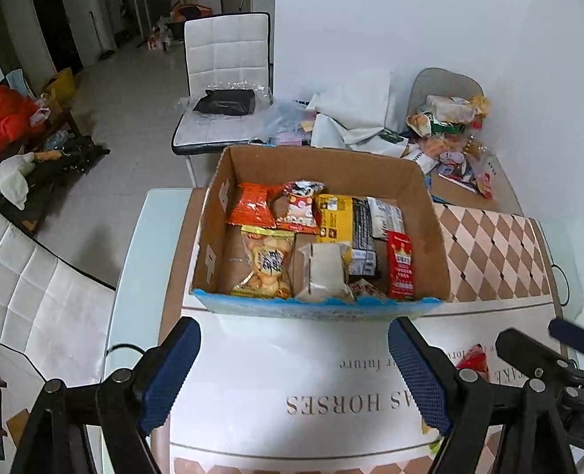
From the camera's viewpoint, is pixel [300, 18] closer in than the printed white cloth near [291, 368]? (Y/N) N.
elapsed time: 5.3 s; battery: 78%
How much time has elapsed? 5.3 seconds have elapsed.
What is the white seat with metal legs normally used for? sitting on
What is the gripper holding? nothing
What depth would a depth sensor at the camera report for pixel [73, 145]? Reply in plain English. Its depth is about 119.3 cm.
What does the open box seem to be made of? brown cardboard
